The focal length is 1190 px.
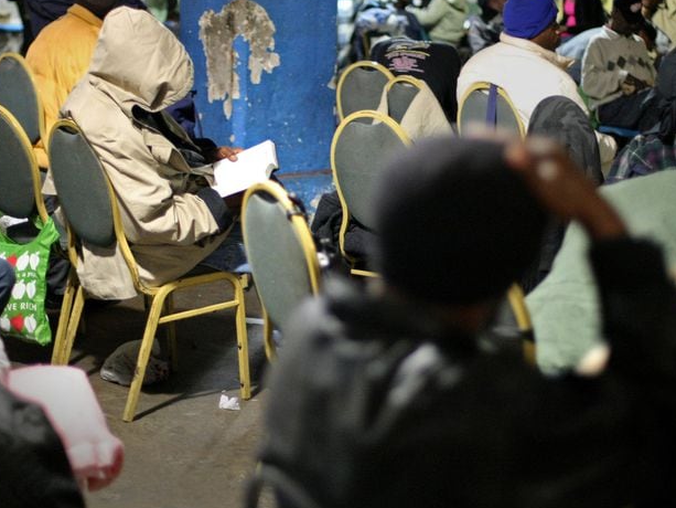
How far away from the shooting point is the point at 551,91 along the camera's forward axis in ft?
15.2

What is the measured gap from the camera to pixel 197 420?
12.3 ft

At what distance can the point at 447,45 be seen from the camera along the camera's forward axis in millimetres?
6067

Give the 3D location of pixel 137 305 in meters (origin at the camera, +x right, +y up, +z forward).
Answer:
(-0.84, -0.21, 4.94)

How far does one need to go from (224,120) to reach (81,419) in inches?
158

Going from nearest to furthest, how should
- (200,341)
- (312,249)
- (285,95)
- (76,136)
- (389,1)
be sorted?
1. (312,249)
2. (76,136)
3. (200,341)
4. (285,95)
5. (389,1)

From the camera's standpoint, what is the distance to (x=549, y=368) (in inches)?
85.0

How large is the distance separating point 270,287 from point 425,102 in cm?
179

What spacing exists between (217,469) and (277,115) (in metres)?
2.86

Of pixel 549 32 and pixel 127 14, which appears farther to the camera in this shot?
pixel 549 32

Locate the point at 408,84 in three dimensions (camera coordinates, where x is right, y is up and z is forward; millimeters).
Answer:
(305, 732, 5134)

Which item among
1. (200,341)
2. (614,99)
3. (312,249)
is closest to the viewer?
(312,249)

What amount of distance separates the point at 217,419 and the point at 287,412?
245cm

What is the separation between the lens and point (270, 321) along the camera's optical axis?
9.63 ft

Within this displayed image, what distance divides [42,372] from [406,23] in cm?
947

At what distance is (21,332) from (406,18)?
26.2 ft

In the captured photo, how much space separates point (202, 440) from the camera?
11.8ft

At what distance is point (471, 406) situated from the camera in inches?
49.4

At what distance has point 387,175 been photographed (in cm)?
132

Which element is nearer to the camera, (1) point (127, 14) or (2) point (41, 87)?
(1) point (127, 14)

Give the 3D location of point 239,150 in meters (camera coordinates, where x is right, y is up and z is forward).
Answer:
(-0.35, 0.37, 4.22)

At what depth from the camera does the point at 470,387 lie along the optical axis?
1.26 m

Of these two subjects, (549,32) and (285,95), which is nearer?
(549,32)
